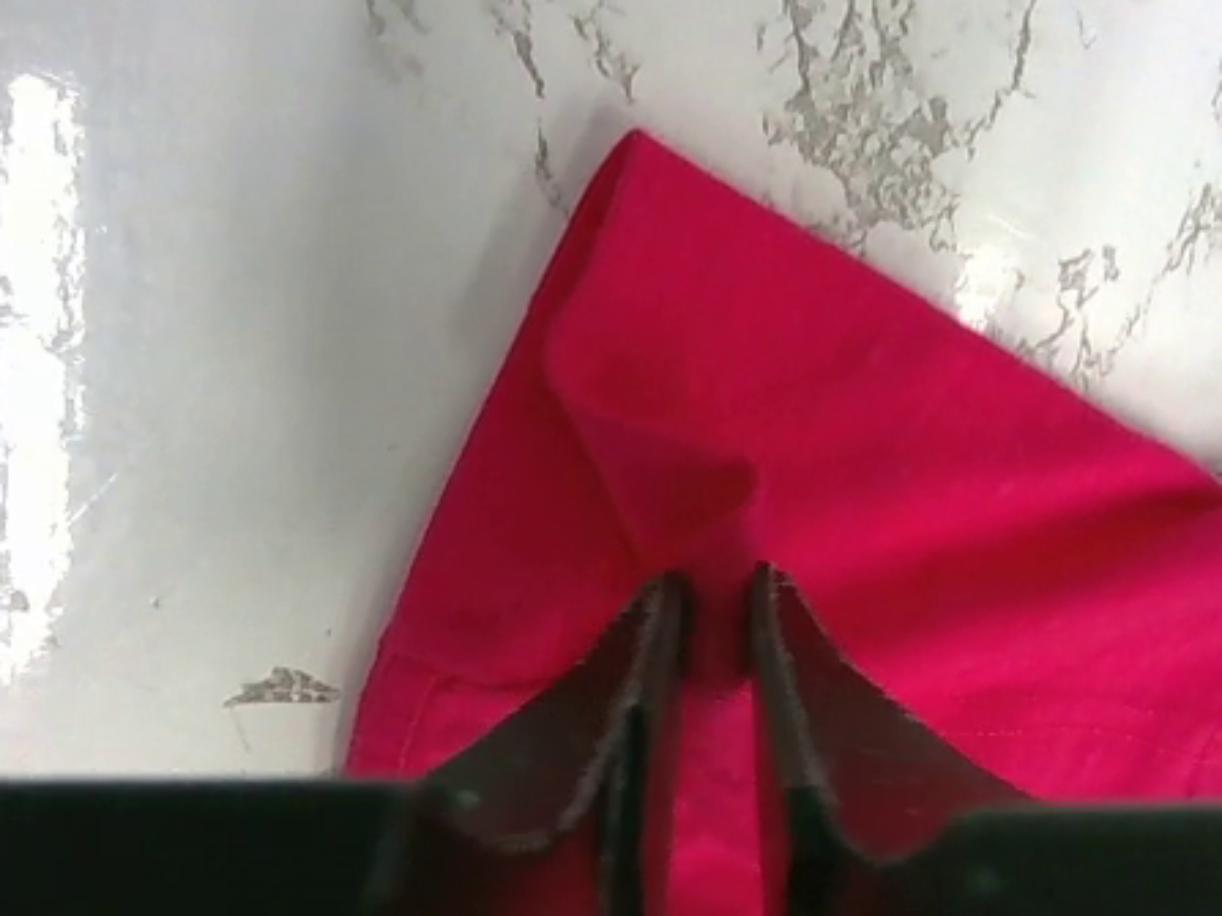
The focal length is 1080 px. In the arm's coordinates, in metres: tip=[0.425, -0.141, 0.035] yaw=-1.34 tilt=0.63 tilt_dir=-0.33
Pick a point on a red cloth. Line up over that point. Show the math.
Red cloth: at (1124, 627)
Going straight down, the gripper lands at: (692, 576)
Gap right in the picture ≈ 0.082 m
Gap up in the picture ≈ -0.026 m
Picture right, in the arm's axes = (cos(yaw), sin(yaw)) = (cos(-1.34), sin(-1.34)) = (0.229, -0.973)
Picture up, in the arm's axes = (-sin(yaw), cos(yaw)) = (0.973, 0.229)
Move = gap right × picture right + gap up × picture up = 0.082 × (0.229, -0.973) + (-0.026) × (0.973, 0.229) = (-0.007, -0.086) m
Target = tip + move = (0.425, -0.141) + (-0.007, -0.086) = (0.418, -0.227) m
Distance to move = √((-0.007)² + (-0.086)²) = 0.086 m
Already lined up (within 0.02 m)? 0.086 ≥ 0.02, so no
